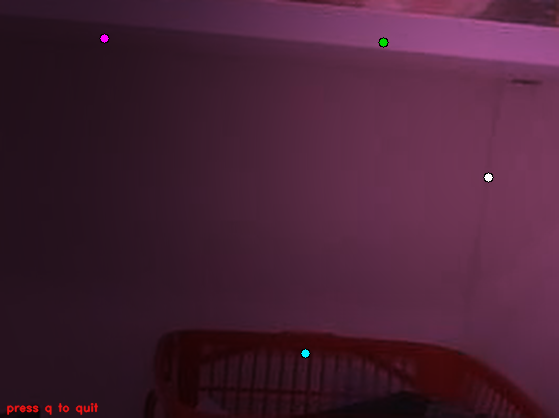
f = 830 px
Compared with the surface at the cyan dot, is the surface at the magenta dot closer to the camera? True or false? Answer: true
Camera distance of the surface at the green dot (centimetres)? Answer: about 40.4 centimeters
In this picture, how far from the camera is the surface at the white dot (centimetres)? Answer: about 67.8 centimeters
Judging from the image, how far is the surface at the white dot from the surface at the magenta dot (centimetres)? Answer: about 33.7 centimeters
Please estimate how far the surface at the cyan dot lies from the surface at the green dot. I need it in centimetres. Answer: about 32.8 centimeters
